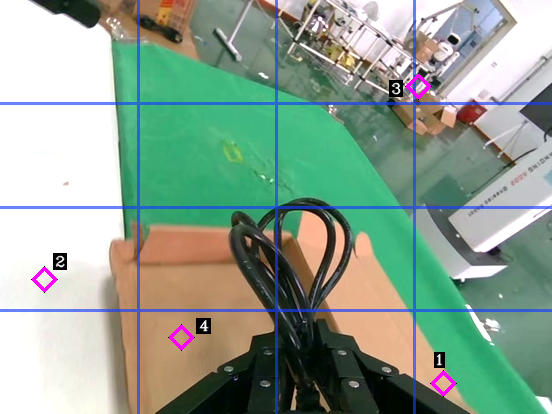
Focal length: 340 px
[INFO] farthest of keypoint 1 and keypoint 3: Keypoint 3.
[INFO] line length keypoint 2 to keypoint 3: 554.0 cm.
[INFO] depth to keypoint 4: 30.7 cm.
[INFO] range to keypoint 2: 28.7 cm.
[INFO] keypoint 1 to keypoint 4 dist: 36.2 cm.
